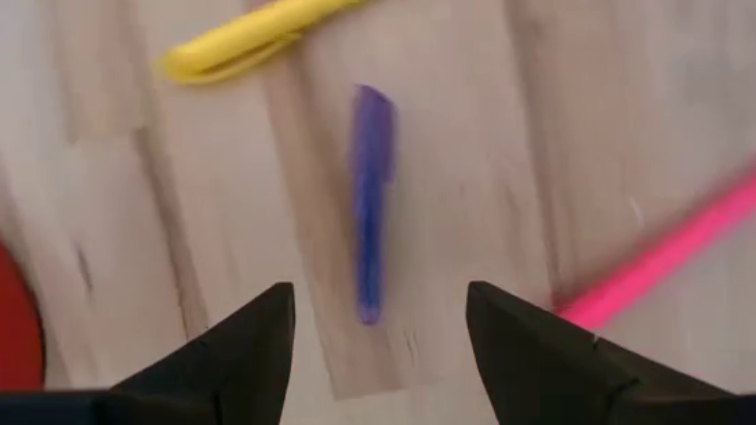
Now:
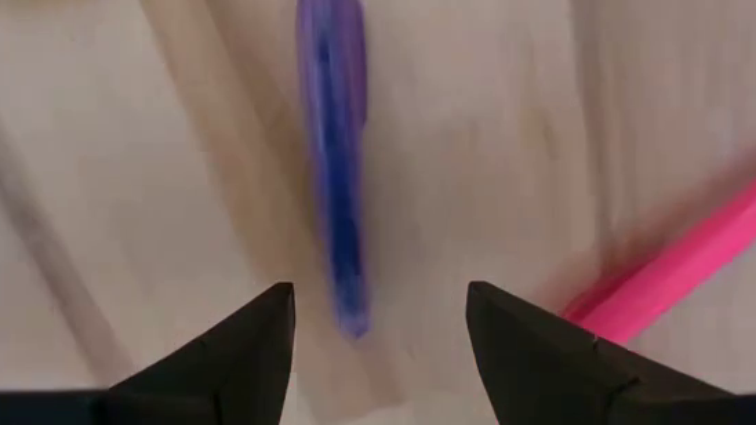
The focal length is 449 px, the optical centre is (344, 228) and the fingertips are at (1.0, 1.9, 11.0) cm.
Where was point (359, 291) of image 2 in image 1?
[375, 290]
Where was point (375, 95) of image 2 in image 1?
[398, 165]
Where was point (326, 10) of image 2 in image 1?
[370, 110]
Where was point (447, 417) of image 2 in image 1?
[440, 404]
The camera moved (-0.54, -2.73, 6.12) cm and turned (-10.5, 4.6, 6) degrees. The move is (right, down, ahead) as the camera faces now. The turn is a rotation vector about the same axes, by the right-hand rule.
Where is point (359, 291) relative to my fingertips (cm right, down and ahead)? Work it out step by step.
Same point in image 1: (375, 290)
Lens distortion: small
With the camera's turn undone = (375, 290) rotated by (10.5, -4.6, -6) degrees = (341, 206)
Disparity in y = 206 - 291 = -85 px
Pixels from centre = 206 - 228 = -22 px
Depth = (focal length × move down - pixels from centre × move ahead) / disparity = (449 × (-2.73) - (-22) × 6.12) / (-85) = (-1225.77 - (-134.64)) / (-85) = -1091.13 / (-85) = 12.8 cm
Right of the camera = (x - centre x) × depth / focal length = (359 - 344) × 12.8 / 449 = 0.4 cm
Down from the camera = (y - centre y) × depth / focal length = (291 - 228) × 12.8 / 449 = 1.8 cm
From the fingertips = (right, down, depth) - fingertips = (0.4, 1.8, 12.8) - (1.0, 1.9, 11.0) = (-0.6, -0.1, 1.8) cm
If I closed now, would that point be between the fingertips? no
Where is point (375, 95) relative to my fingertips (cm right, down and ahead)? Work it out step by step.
Same point in image 1: (398, 165)
Lens distortion: small, but the parallax is too slight for a reliable depth
Depth ≈ 11.7 cm
Right of the camera = (x - centre x) × depth / focal length = (375 - 344) × 11.7 / 449 = 0.8 cm
Down from the camera = (y - centre y) × depth / focal length = (95 - 228) × 11.7 / 449 = -3.5 cm
From the fingertips = (right, down, depth) - fingertips = (0.8, -3.5, 11.7) - (1.0, 1.9, 11.0) = (-0.2, -5.4, 0.7) cm
If I closed now, would that point be between the fingertips? no
